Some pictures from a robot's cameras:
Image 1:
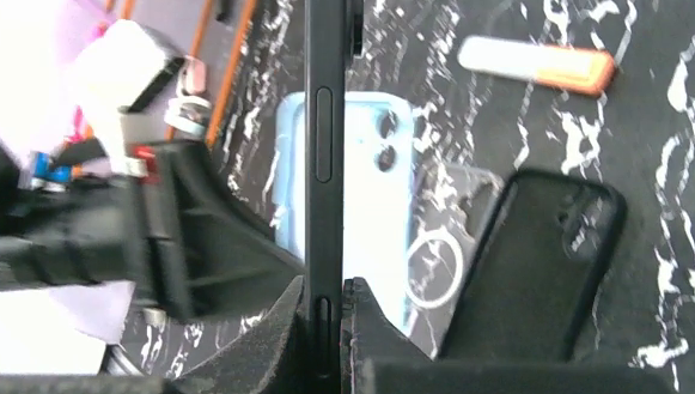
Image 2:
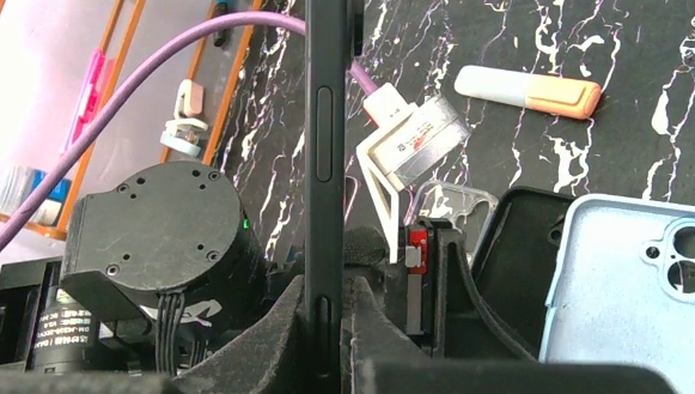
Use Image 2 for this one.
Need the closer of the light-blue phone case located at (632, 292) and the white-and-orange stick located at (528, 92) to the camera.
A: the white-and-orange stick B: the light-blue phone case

B

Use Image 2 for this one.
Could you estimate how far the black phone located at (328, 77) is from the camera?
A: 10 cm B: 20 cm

A

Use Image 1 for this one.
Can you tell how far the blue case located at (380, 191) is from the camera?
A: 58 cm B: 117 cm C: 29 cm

C

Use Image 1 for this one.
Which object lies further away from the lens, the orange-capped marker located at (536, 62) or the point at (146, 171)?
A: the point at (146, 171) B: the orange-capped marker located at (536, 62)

B

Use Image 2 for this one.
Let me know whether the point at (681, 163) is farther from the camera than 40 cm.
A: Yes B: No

B

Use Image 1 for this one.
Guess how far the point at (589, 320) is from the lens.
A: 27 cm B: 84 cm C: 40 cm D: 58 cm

A

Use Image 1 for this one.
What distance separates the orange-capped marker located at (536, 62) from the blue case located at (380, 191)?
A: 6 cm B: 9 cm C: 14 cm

C

